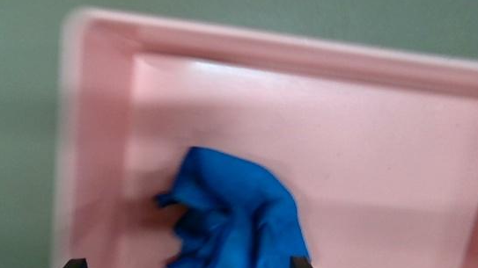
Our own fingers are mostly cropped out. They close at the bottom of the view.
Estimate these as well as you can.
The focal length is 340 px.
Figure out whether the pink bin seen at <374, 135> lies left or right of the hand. right
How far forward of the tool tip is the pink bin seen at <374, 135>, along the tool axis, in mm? 119
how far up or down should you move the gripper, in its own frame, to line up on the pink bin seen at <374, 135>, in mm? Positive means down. -49
